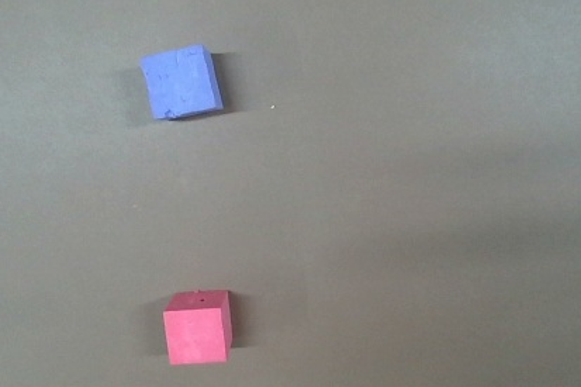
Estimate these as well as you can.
Could you tell me the width of the block at column 182, row 82 in cm?
6.5

What's the distance to the block at column 182, row 82 from the camera position in cm?
51.3

